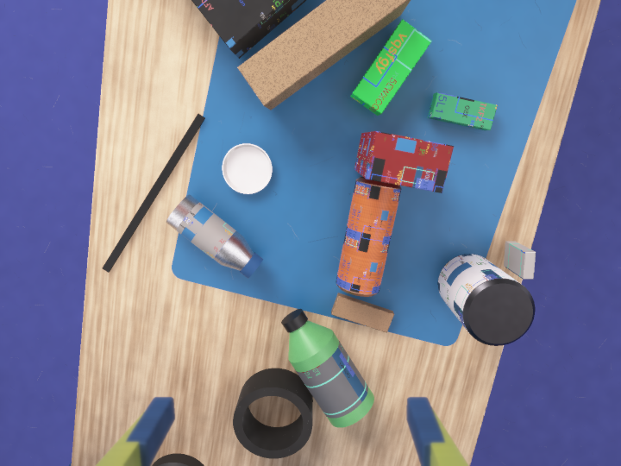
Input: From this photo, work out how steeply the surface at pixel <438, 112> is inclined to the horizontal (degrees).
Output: About 1°.
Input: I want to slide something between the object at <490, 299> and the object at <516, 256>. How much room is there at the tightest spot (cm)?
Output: About 1.2 cm.
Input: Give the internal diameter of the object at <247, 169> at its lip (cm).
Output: About 5.7 cm.
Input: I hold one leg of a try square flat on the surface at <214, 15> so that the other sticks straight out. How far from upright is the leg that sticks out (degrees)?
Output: About 0°.
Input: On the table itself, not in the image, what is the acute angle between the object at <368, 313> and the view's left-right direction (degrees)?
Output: About 19°.
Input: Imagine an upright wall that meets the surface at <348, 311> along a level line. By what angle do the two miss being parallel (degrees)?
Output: About 90°.
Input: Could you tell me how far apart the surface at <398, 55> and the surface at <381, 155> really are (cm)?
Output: About 14.7 cm.
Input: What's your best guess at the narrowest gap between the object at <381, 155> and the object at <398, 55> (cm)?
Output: About 2.3 cm.
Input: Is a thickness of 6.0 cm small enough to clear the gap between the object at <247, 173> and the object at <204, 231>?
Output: No.
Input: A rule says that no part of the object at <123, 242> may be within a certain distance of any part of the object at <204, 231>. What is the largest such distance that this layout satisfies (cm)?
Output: About 3.2 cm.
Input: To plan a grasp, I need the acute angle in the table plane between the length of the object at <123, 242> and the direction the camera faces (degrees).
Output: About 30°.
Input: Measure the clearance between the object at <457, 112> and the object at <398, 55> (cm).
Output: About 3.9 cm.
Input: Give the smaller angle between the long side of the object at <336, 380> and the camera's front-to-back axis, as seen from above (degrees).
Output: About 36°.
